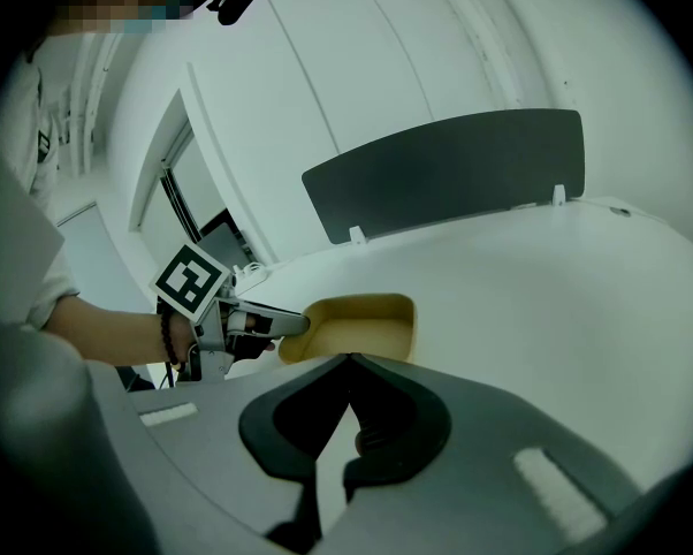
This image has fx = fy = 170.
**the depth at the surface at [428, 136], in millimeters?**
roughly 300 mm

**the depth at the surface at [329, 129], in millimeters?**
roughly 439 mm

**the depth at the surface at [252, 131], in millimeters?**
roughly 479 mm

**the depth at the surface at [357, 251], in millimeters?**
roughly 481 mm

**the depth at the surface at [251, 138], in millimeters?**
roughly 495 mm

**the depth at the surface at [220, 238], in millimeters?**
roughly 695 mm

